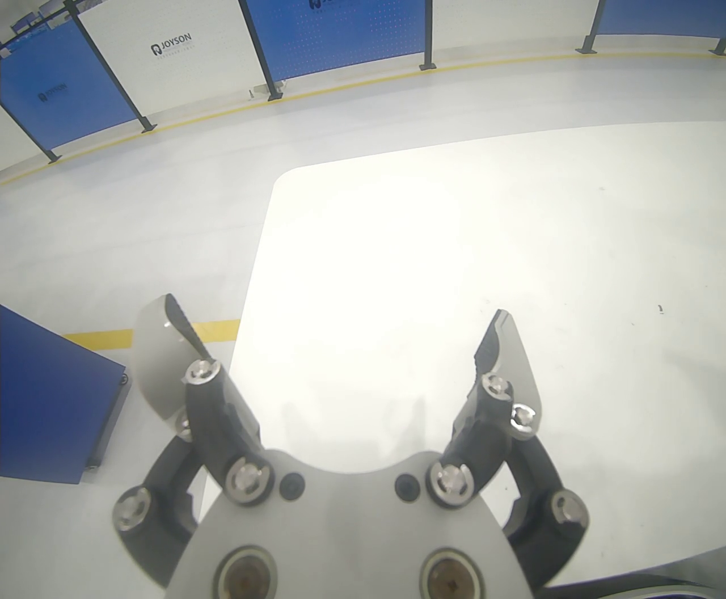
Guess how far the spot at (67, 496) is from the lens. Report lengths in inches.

It's roughly 37.0 inches from the lens.

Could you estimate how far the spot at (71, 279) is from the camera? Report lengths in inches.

That's 63.5 inches.

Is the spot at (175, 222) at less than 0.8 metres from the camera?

No

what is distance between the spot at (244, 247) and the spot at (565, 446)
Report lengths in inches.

Somewhere around 60.3 inches.

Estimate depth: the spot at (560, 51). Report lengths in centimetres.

I'd say 217.9 centimetres.

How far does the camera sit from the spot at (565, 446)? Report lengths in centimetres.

It's 21.9 centimetres away.

